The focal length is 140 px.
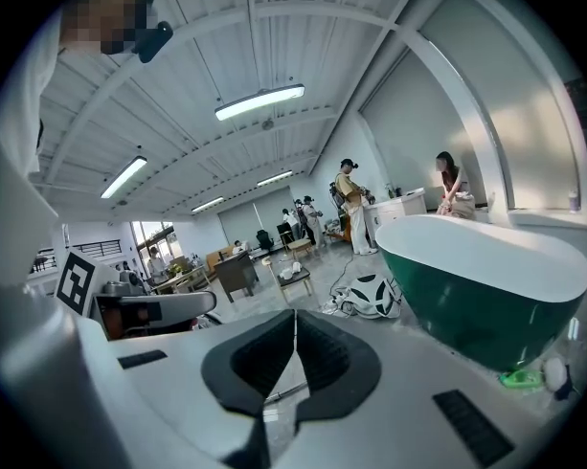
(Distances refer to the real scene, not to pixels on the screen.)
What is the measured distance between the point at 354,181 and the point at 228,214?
3815mm

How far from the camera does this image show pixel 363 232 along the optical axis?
2337 millimetres

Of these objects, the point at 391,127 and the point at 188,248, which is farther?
the point at 188,248

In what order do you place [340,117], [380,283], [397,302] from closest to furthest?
[397,302]
[380,283]
[340,117]

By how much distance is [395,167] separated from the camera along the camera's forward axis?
2026 mm

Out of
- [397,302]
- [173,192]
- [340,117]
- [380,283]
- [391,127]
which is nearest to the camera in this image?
[397,302]

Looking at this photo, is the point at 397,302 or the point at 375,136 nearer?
the point at 397,302

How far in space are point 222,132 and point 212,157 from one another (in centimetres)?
72.0

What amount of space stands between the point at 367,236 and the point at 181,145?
3750 millimetres

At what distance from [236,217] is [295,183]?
221.5 centimetres

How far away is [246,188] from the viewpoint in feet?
14.388

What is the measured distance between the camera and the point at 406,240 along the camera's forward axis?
92.1cm

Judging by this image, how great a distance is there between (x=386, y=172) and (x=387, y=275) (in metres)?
1.901

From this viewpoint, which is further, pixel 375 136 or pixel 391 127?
pixel 375 136

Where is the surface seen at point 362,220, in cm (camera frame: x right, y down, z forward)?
(116.4, -23.7, 230.3)

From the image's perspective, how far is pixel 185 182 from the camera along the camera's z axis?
2.995 m

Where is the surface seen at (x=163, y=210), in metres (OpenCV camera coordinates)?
(-4.095, -0.784, 3.632)

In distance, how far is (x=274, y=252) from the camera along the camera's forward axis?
4.701m

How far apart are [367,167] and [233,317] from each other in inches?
139.57

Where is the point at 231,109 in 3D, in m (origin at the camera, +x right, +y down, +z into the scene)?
(-0.775, -1.560, 1.398)

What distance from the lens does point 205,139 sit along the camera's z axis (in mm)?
2081

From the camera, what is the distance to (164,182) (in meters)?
2.487

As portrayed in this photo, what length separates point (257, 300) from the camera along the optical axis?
215.5 cm
